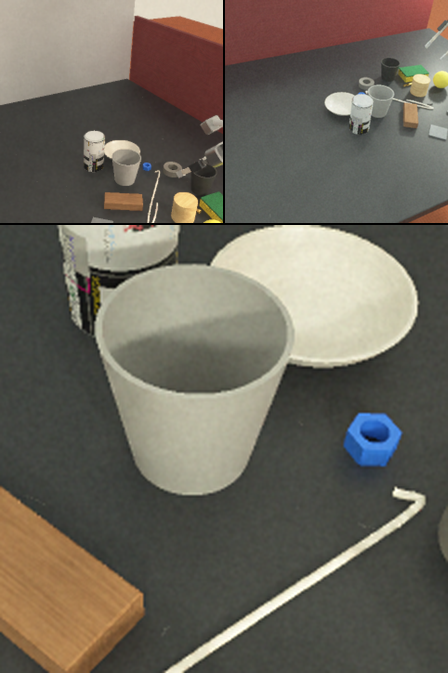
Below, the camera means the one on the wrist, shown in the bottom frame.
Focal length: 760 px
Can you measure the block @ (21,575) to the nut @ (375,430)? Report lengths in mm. Just about 204 millimetres.
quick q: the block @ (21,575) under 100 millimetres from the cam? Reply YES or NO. NO.
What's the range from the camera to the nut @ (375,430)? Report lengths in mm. Approximately 420 millimetres.
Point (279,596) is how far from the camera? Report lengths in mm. Looks like 352 millimetres.
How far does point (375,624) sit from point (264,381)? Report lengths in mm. It comes to 125 millimetres.
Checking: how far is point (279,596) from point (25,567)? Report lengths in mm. Just about 115 millimetres.
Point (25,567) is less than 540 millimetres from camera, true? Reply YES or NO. YES.
